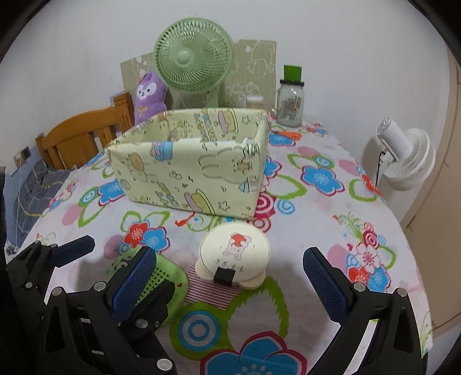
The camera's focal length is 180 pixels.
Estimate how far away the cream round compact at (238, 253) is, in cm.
18.5
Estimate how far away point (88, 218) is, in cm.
22.5
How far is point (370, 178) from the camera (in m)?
0.690
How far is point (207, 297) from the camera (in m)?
0.145
